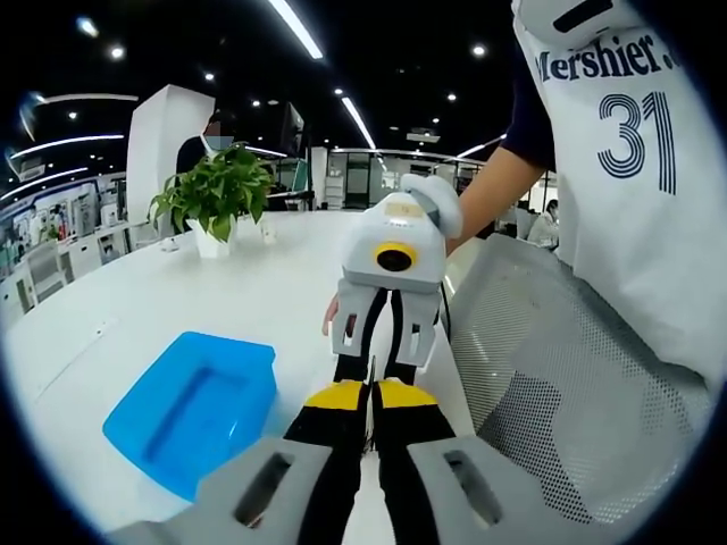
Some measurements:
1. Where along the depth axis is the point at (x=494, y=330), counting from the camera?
29 cm.
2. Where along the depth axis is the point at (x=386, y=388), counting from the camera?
11 cm.
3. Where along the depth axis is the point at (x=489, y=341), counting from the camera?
29 cm.
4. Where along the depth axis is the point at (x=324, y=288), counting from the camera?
47 cm.
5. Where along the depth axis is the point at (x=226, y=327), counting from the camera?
31 cm.
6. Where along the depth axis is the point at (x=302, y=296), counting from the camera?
43 cm.
